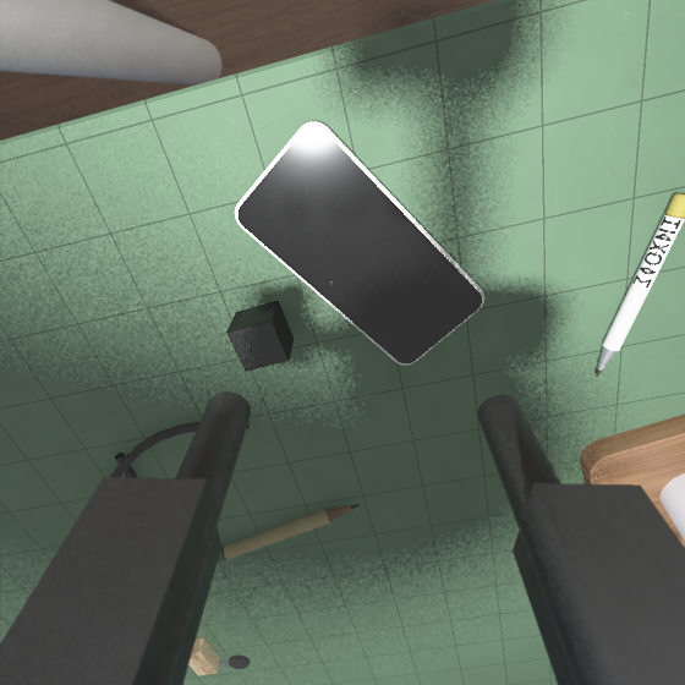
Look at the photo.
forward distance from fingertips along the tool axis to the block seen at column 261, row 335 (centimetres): 11.0
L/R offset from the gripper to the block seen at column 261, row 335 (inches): 2.2 to the left
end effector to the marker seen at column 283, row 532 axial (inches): 4.8
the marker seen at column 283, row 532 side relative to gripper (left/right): left
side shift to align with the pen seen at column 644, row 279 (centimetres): 16.6 to the right
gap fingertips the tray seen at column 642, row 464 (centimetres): 30.4
